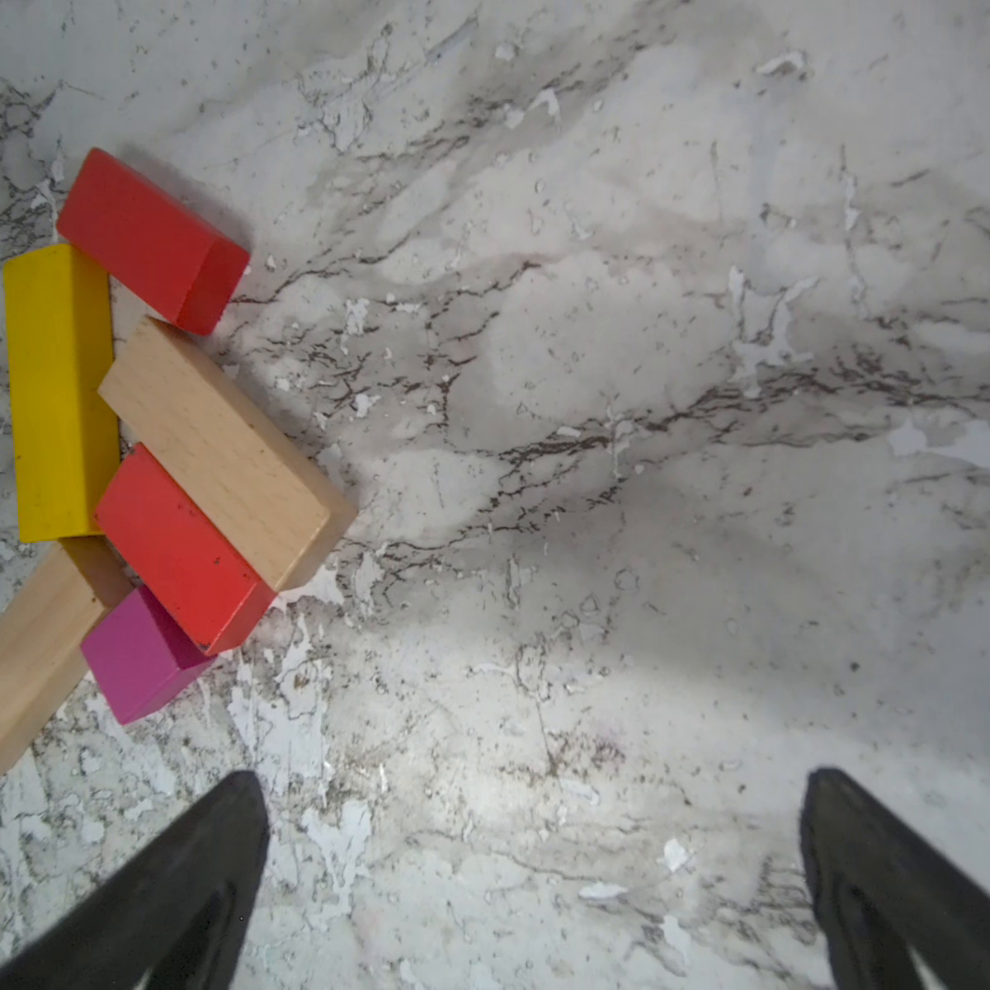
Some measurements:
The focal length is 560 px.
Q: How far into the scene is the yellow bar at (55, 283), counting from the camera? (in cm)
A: Roughly 18.5 cm.
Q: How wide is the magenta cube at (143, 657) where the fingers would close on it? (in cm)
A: Approximately 3.2 cm.
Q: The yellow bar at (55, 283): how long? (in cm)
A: 9.1 cm.
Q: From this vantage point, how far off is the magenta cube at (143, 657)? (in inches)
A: It's roughly 6.8 in from the lens.
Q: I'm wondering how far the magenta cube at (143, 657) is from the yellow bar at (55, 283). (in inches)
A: That's roughly 4.7 in.
